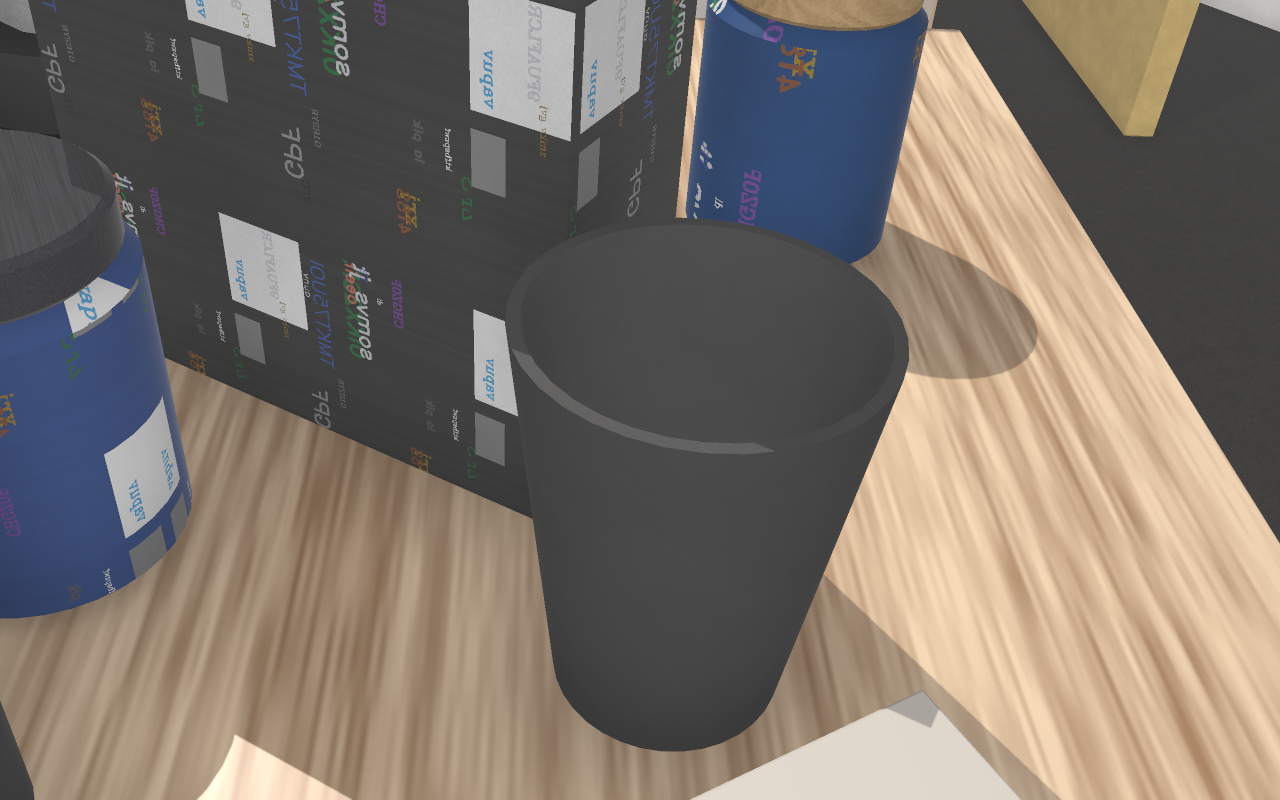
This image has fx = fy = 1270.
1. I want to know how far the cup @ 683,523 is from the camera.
Approximately 243mm
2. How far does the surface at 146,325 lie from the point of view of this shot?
Approximately 305mm
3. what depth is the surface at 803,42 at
Approximately 413mm
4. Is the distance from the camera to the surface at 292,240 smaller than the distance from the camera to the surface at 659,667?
No
